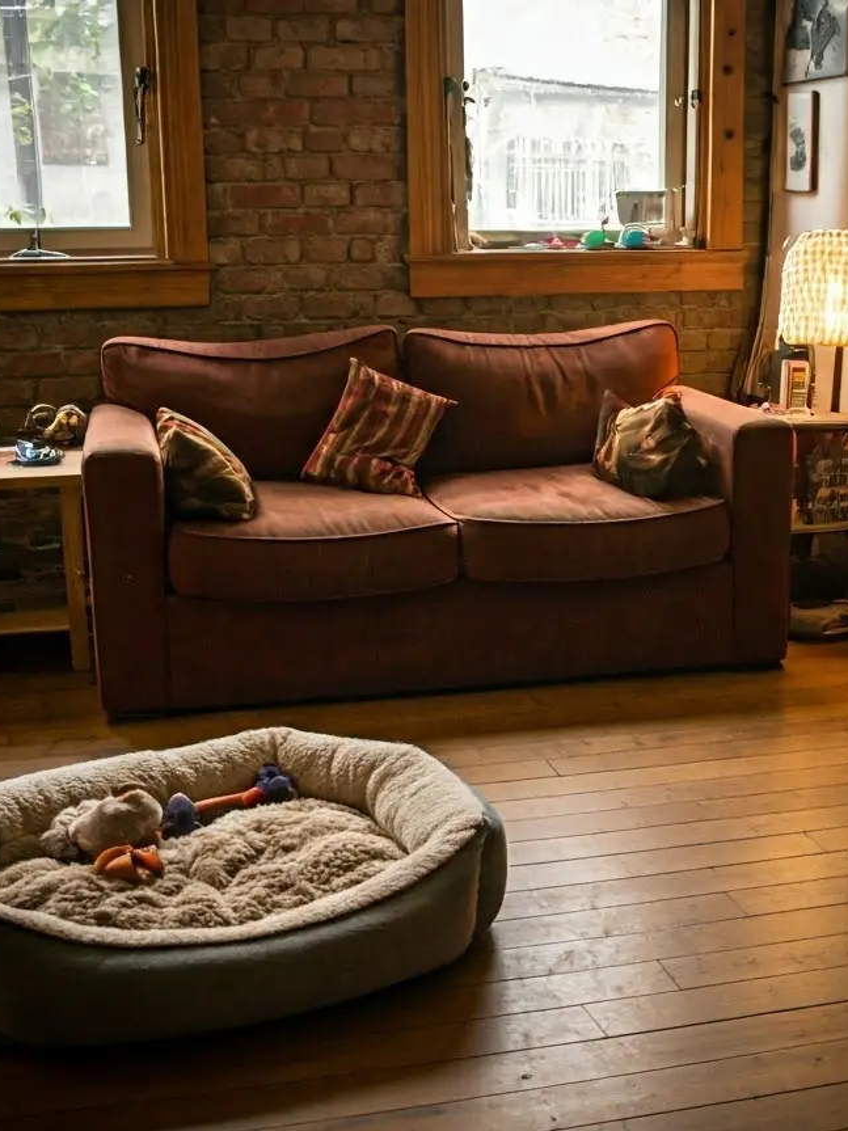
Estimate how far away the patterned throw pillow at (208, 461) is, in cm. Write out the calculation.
Edges: (182, 414), (182, 518)
Real size ≈ 25.2 cm
Size in pixels = 518 - 414 = 104 px
Focal length ≈ 1560 px
Distance from the camera = focal length · real size / size in pixels = 1560 · 25.2 / 104 = 378.0 cm
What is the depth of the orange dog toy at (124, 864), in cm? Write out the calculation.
Edges: (92, 864), (164, 864)
Real size ≈ 12.2 cm
Size in pixels = 164 - 92 = 72 px
Distance from the camera = focal length · real size / size in pixels = 1560 · 12.2 / 72 = 264.3 cm
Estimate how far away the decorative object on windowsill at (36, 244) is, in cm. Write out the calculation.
Edges: (11, 254), (68, 254)
Real size ≈ 17.0 cm
Size in pixels = 68 - 11 = 57 px
Distance from the camera = focal length · real size / size in pixels = 1560 · 17.0 / 57 = 465.3 cm
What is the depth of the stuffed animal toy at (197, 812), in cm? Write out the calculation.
Edges: (161, 821), (292, 777)
Real size ≈ 26.1 cm
Size in pixels = √((292 - 161)² + (821 - 777)²) = 138 px
Distance from the camera = focal length · real size / size in pixels = 1560 · 26.1 / 138 = 295.0 cm
